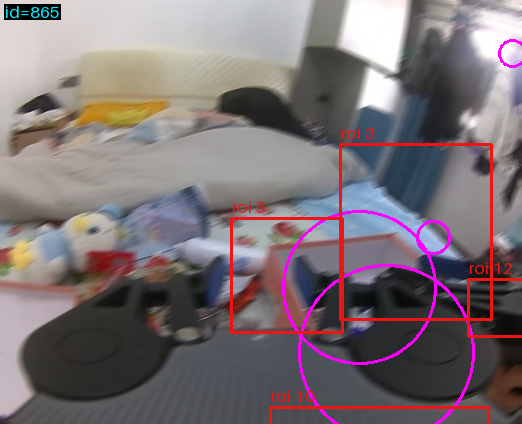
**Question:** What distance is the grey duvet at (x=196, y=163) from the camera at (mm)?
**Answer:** ~747 millimeters.

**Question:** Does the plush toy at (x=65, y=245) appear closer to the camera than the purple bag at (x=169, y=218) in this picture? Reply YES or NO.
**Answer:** YES.

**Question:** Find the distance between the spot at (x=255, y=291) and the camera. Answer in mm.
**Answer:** ~459 millimeters.

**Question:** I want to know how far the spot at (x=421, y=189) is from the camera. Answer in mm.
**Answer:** ~2061 millimeters.

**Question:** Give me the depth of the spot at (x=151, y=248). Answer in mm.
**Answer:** ~479 millimeters.

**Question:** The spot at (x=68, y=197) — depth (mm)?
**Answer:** ~475 millimeters.

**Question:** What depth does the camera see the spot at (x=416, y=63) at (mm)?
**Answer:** ~1166 millimeters.

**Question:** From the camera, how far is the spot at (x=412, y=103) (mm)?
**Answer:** ~1970 millimeters.

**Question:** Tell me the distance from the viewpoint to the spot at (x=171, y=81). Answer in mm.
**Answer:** ~1609 millimeters.

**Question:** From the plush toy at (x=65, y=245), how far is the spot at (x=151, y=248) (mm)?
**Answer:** ~189 millimeters.

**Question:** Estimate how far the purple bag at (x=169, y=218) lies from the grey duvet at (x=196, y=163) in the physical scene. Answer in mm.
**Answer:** ~301 millimeters.

